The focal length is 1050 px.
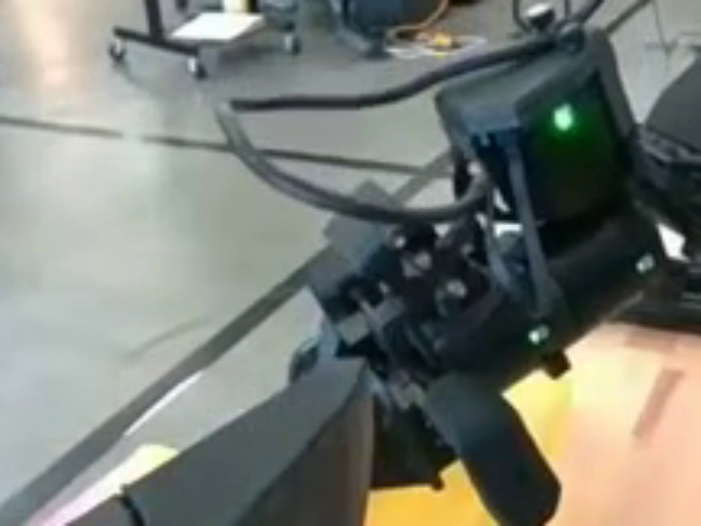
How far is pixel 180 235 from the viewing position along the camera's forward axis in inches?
118.48

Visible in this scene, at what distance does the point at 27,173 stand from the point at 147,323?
46.06 inches

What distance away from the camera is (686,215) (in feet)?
1.45

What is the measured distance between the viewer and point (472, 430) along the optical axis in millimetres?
379

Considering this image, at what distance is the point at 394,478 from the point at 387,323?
0.213ft

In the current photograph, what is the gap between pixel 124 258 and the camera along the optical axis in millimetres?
2915

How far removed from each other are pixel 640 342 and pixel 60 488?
1.59 meters

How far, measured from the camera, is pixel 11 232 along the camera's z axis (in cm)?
313.2

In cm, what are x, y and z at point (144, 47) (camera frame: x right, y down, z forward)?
(-86.5, -93.8, 471.7)

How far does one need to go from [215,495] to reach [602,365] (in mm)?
615

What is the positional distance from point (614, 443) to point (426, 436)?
0.20m

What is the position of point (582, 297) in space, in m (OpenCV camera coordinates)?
(0.101, 0.015, 0.444)

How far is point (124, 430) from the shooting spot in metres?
2.21

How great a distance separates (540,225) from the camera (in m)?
0.44

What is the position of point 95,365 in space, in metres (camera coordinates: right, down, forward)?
(-0.545, 0.223, 2.449)

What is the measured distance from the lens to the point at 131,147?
12.071 ft

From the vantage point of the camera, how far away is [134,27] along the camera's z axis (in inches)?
196.44
